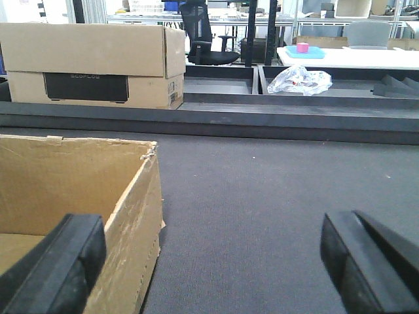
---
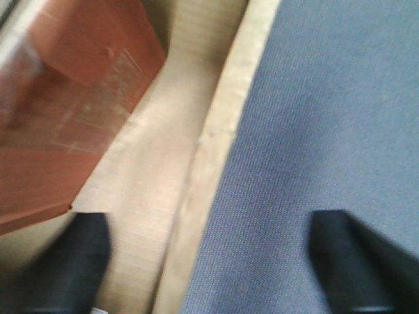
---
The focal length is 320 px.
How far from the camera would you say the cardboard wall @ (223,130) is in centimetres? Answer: 8.1 cm
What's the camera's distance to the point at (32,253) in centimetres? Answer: 23.8 cm
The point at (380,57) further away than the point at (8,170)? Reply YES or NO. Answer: YES
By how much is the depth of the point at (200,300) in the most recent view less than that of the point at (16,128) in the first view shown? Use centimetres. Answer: 69.9 cm
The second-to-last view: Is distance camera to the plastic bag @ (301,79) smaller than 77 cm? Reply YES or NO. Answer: NO
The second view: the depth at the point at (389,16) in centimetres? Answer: 27.2 cm
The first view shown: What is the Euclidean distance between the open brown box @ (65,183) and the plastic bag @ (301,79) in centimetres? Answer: 133.2 cm
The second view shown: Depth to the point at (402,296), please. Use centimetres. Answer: 6.9 cm
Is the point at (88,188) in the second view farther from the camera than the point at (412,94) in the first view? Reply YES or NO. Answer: NO
